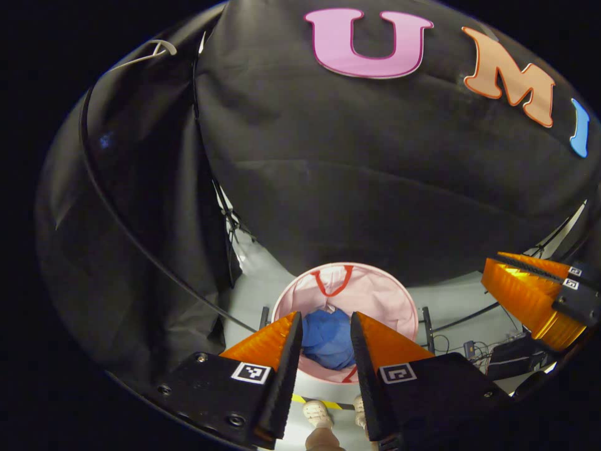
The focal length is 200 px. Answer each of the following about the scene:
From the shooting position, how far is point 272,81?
379 mm

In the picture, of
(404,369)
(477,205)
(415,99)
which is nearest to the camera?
(404,369)

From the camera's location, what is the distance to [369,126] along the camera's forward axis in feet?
1.295

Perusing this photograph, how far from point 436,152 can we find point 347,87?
28.5 centimetres

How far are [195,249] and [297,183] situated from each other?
36.8 cm

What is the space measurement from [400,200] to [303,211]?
0.269 m

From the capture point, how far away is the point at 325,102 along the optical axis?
0.387 metres

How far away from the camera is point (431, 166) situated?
1.327 ft

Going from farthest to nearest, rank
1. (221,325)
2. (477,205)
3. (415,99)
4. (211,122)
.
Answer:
(221,325) → (211,122) → (477,205) → (415,99)

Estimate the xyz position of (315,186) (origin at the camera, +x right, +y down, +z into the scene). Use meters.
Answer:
(0.037, -0.117, 0.515)

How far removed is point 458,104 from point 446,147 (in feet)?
0.501

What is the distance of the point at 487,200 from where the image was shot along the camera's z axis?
1.153ft

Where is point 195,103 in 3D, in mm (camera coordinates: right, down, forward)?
(-331, -407, 431)

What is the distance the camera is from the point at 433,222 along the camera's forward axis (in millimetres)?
463

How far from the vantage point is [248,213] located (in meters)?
0.634

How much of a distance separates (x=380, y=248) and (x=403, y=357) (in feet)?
1.748

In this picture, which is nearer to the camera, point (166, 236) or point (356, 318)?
point (356, 318)

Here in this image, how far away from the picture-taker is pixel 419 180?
434 millimetres

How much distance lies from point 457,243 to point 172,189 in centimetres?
81.0

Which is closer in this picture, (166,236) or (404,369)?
(404,369)

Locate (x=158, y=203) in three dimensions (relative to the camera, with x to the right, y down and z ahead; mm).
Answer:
(-370, -63, 420)

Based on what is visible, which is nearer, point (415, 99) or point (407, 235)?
point (415, 99)

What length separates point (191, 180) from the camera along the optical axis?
497mm
